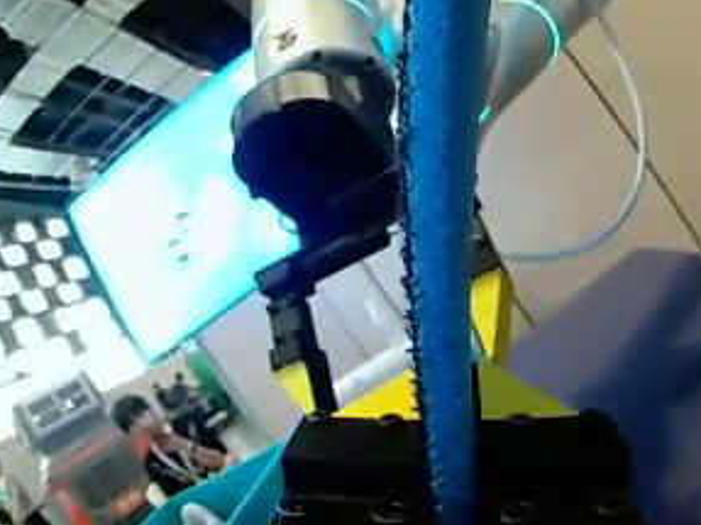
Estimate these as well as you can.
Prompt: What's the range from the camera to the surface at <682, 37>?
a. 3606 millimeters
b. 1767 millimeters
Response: b. 1767 millimeters

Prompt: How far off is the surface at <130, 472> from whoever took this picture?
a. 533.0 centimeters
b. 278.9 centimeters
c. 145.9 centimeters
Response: b. 278.9 centimeters

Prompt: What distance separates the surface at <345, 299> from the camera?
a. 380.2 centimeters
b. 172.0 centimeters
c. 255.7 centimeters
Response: c. 255.7 centimeters

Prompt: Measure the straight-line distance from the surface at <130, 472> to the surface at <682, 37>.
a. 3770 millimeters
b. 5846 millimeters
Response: a. 3770 millimeters

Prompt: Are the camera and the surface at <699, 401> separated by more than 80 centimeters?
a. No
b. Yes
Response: a. No

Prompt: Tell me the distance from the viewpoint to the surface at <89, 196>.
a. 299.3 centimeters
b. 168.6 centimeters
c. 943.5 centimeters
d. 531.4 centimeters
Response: b. 168.6 centimeters

